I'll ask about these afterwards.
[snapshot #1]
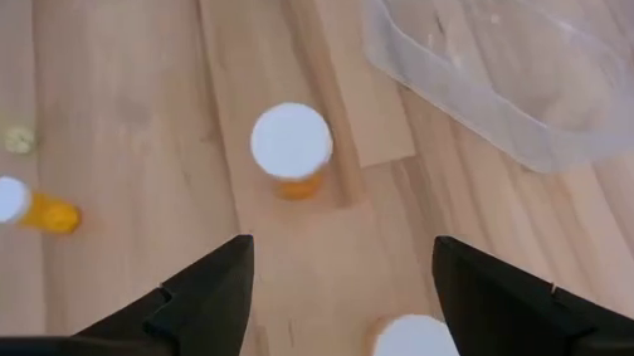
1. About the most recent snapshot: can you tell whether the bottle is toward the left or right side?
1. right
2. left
2. left
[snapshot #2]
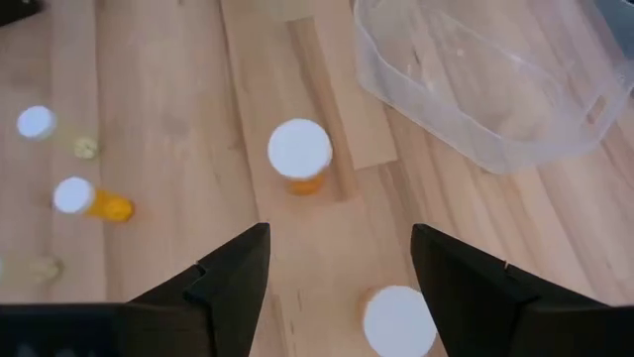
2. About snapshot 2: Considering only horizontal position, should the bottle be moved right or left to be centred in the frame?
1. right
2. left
1. right
